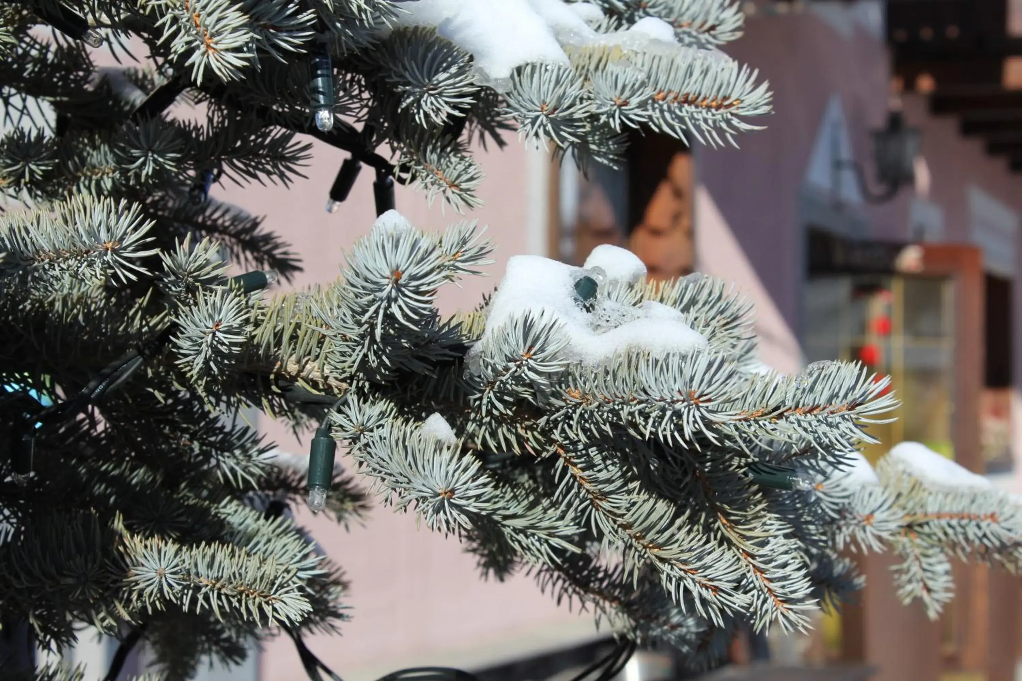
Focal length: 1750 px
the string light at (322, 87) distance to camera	1066mm.
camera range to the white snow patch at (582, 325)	1024mm.
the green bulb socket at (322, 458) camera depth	1041mm.
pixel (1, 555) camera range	1130mm.
